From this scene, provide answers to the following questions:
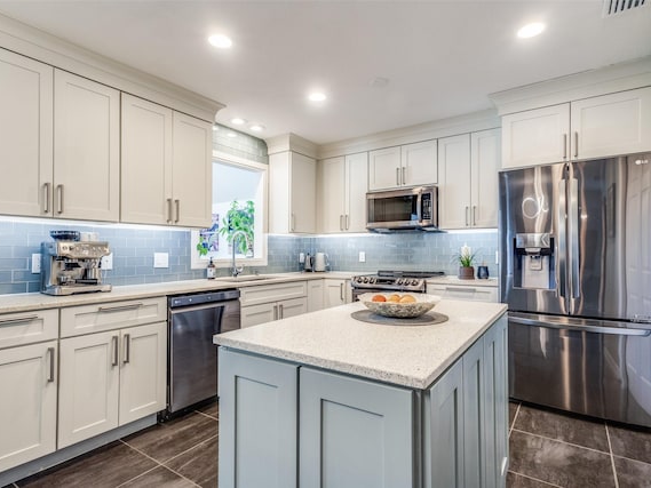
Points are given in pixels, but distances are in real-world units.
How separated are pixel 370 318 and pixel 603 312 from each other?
1.97 meters

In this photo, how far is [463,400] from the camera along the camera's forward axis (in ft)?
3.70

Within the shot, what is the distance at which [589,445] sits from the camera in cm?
219

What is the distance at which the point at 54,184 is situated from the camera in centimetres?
230

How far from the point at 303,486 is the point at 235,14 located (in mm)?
2287

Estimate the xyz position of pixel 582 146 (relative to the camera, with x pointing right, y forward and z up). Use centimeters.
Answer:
(197, 264, 74)

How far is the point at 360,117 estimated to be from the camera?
3570 mm

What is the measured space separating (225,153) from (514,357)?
3306mm

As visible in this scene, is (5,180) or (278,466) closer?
(278,466)

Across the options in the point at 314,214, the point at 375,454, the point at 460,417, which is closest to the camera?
the point at 375,454

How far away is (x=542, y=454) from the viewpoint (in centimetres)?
210

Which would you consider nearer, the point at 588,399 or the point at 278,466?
the point at 278,466

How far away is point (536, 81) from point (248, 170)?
295 centimetres

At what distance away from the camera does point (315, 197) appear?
4.54 meters

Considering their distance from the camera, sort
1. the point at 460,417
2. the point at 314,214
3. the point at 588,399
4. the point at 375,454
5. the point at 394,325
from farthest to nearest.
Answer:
the point at 314,214, the point at 588,399, the point at 394,325, the point at 460,417, the point at 375,454

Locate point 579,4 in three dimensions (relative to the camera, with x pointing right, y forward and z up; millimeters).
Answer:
(1382, 1884, 1306)

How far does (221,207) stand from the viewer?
13.1 ft

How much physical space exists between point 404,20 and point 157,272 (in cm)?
267

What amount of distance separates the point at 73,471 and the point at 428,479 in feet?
7.08

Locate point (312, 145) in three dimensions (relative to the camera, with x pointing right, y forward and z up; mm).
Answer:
(-150, 4467, 1229)

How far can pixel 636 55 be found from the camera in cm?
236

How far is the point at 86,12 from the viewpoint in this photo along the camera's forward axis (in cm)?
205

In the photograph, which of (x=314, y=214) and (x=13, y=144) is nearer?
(x=13, y=144)
